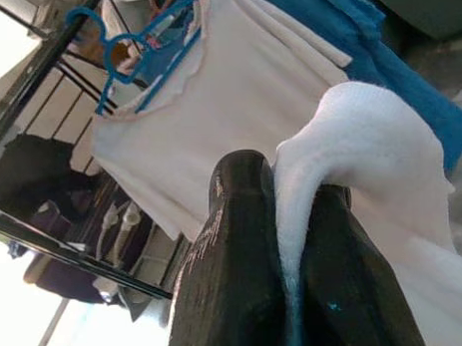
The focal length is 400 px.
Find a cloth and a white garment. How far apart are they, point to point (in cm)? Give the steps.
Cloth: at (338, 9), depth ≈ 68.0 cm
White garment: at (251, 80), depth ≈ 68.9 cm
Difference in the image plane ≈ 19.1 cm
Depth difference = 68.9 − 68.0 = 0.9 cm
Straight-line distance = √(difference in the image plane² + depth difference²) = √(19.1² + 0.9²) = 19.1 cm
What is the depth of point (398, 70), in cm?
78.2
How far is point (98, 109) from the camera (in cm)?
70.0
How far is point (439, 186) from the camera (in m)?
0.103
